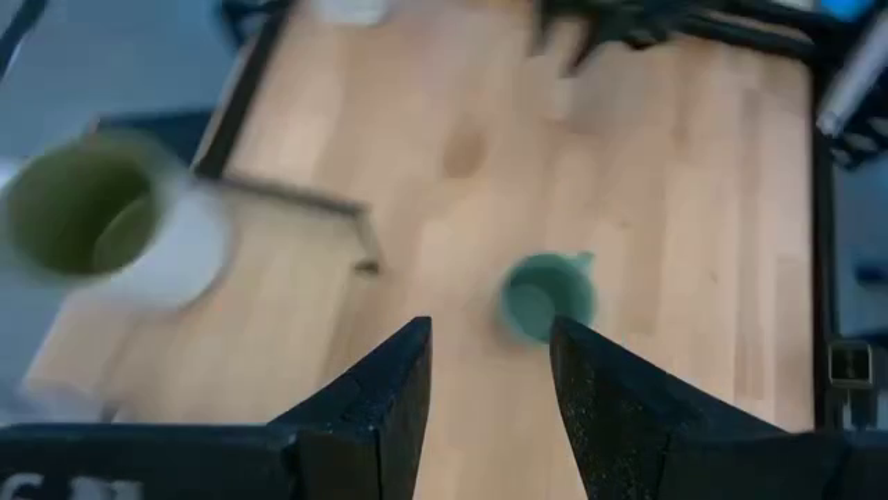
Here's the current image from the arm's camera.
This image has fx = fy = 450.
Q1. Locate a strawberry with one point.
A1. not visible

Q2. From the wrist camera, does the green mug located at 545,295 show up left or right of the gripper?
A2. right

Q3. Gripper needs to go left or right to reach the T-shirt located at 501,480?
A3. not in this picture

